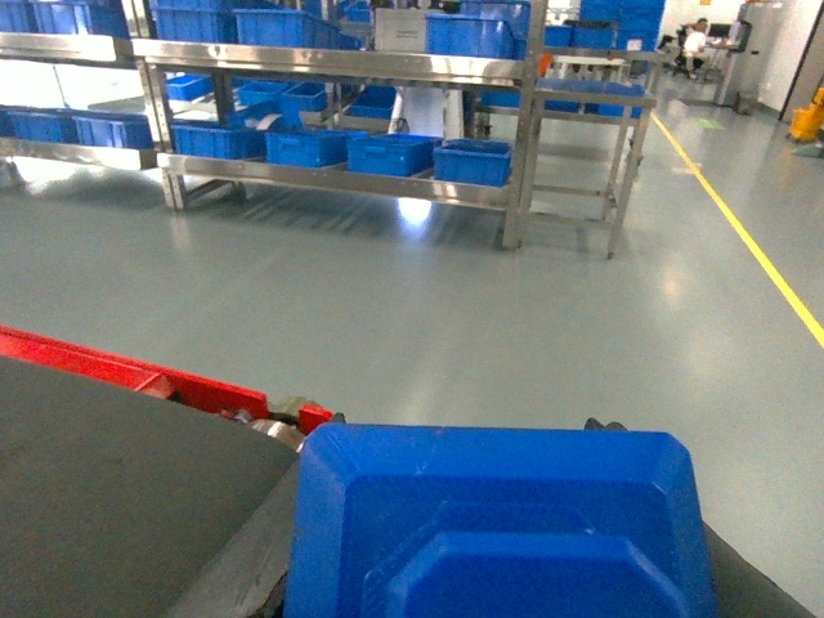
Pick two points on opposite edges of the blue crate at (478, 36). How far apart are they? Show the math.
True size ≈ 39.0 cm
Opposite edges: (426, 33), (514, 39)
Size in the image = sqrt((514 - 426)^2 + (39 - 33)^2) = 88 px
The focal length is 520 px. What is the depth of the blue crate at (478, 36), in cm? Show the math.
Depth = focal length * true size / size in the image = 520 * 39.0 / 88 = 230.5 cm
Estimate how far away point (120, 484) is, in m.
0.348
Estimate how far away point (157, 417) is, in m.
0.404
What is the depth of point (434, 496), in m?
0.061
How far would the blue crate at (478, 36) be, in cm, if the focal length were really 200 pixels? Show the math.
Depth = focal length * true size / size in the image = 200 * 39.0 / 88 = 88.6 cm
